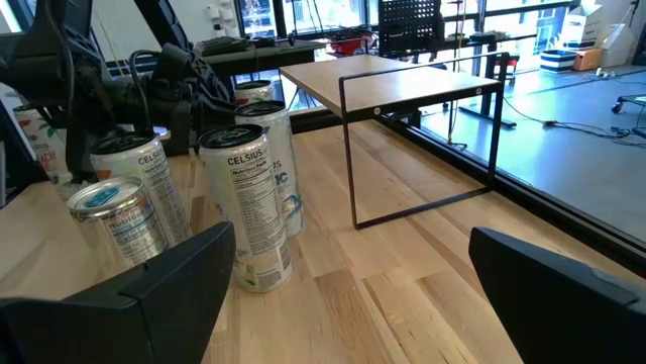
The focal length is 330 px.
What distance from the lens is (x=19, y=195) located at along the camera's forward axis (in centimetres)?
59.0

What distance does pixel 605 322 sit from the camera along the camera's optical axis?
0.211 ft

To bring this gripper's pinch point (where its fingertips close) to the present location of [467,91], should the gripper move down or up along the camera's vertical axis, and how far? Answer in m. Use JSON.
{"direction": "up", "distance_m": 0.121}

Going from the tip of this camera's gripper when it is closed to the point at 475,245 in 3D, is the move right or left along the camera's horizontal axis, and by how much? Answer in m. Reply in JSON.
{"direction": "right", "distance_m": 0.037}

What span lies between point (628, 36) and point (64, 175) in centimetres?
609.6

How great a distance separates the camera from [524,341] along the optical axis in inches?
3.34

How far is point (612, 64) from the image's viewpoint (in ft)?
14.494

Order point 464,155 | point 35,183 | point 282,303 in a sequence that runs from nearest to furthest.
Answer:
point 282,303 < point 464,155 < point 35,183

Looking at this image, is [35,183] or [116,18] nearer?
[35,183]

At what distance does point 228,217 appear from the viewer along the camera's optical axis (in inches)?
11.05

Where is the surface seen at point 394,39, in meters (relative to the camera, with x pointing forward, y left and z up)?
(2.273, -0.452, 0.991)

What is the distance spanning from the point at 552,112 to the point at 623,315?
391.4 cm

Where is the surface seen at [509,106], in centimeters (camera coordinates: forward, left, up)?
(355.1, -196.6, 82.4)

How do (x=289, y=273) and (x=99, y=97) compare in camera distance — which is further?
(x=99, y=97)

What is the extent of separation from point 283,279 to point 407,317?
0.124 meters

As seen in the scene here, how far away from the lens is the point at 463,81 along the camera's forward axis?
0.389 metres

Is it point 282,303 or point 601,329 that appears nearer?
point 601,329

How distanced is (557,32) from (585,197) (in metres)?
3.933

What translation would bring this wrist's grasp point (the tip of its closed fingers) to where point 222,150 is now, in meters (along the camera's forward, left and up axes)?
(0.143, 0.093, 0.043)

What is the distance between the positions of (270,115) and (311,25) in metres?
3.461

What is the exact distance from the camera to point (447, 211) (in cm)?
41.6

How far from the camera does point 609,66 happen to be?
14.531ft

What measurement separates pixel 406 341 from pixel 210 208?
340mm

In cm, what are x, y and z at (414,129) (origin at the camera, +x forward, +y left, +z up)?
(64.4, -16.7, 10.3)

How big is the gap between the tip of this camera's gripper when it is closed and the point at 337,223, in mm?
311

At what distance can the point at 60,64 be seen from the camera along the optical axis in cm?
34.0

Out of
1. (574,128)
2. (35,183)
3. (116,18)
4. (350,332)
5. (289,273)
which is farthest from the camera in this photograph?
(574,128)
